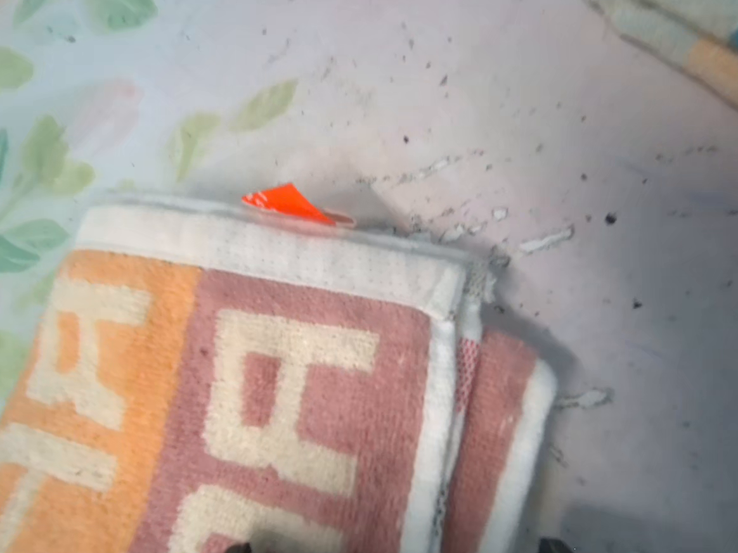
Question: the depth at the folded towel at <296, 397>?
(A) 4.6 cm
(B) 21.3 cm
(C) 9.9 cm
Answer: (C) 9.9 cm

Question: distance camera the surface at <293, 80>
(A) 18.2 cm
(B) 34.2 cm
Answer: (A) 18.2 cm

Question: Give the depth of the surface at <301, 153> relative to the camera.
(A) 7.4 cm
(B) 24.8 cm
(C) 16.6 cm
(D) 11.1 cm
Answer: (C) 16.6 cm

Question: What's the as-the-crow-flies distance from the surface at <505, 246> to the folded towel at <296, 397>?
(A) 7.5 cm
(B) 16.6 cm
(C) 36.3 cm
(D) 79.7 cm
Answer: (A) 7.5 cm

